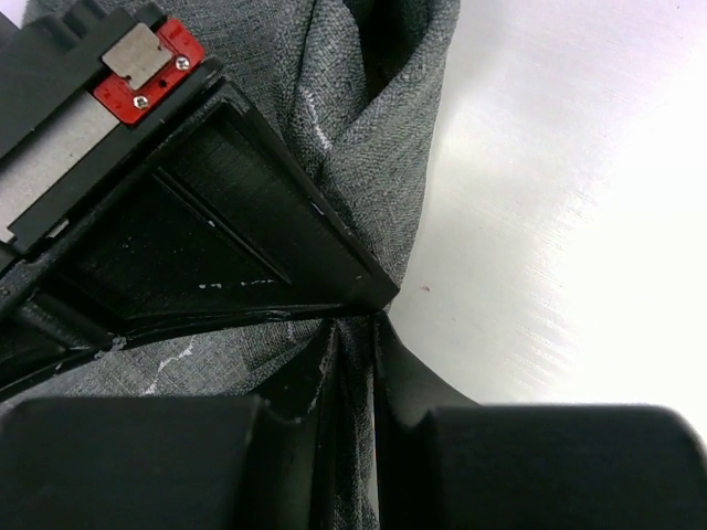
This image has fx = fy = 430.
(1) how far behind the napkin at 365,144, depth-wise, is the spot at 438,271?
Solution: 3.5 centimetres.
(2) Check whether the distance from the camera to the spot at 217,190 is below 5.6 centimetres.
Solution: No.
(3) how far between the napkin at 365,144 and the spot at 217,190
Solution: 3.8 centimetres.
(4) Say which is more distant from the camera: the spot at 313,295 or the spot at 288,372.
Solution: The spot at 313,295.
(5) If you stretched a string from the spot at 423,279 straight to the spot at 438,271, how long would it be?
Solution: 0.6 centimetres.
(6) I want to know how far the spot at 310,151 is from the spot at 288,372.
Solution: 5.8 centimetres.
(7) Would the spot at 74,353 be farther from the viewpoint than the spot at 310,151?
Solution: No.
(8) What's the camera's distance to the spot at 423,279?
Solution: 14.7 centimetres.
